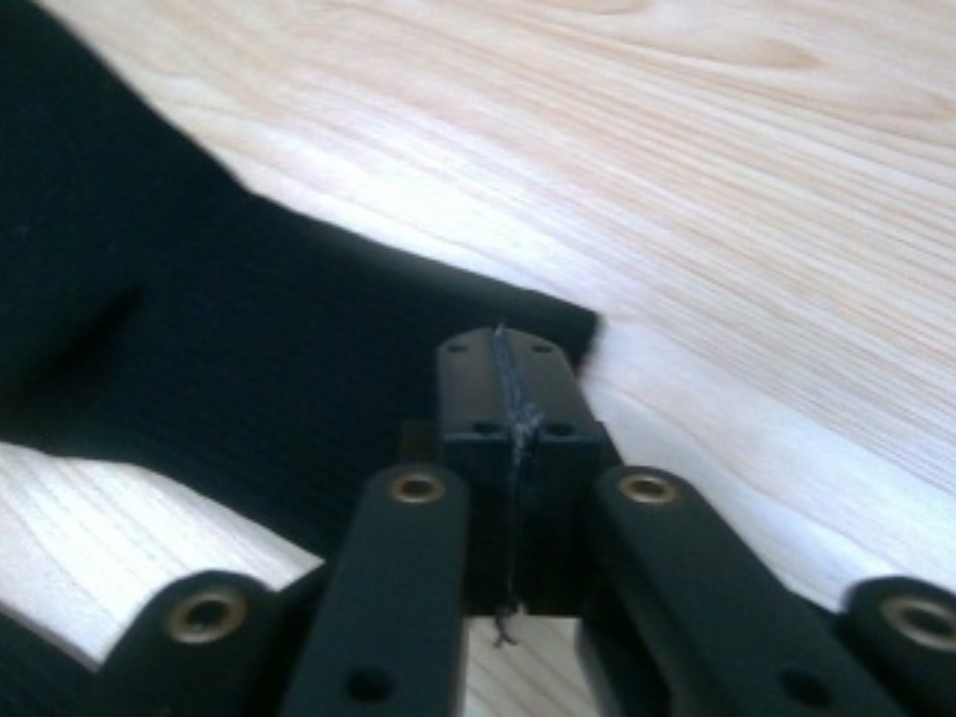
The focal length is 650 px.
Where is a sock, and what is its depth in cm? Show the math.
Location: (189, 336)
Edge pixels: (74, 451), (227, 174)
Apparent span = √((227 − 74)² + (451 − 174)²) = 316 px
True span ≈ 8.5 cm
Depth = focal length × true span / apparent span = 650 × 8.5 / 316 = 17.5 cm
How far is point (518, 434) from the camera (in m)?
0.081
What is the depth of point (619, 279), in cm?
15.5
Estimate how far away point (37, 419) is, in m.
0.157
